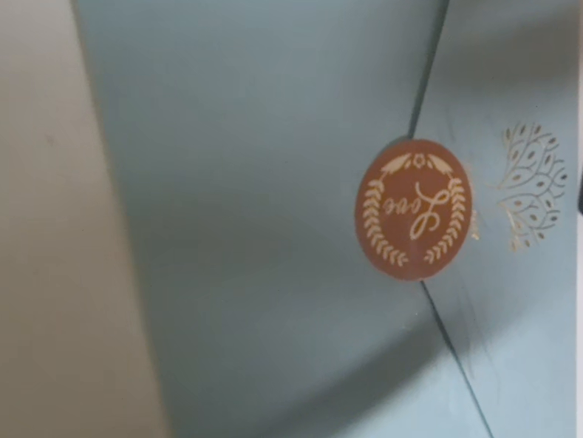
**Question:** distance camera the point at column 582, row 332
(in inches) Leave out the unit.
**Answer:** 5.4

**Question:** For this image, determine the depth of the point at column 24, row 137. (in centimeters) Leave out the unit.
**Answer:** 8.9

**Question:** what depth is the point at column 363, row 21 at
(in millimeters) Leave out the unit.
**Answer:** 100

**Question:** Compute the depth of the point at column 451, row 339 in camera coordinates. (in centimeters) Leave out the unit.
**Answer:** 12.1

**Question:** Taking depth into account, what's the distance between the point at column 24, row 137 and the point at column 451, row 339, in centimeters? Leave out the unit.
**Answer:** 9.4

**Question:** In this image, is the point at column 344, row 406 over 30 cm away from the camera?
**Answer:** no

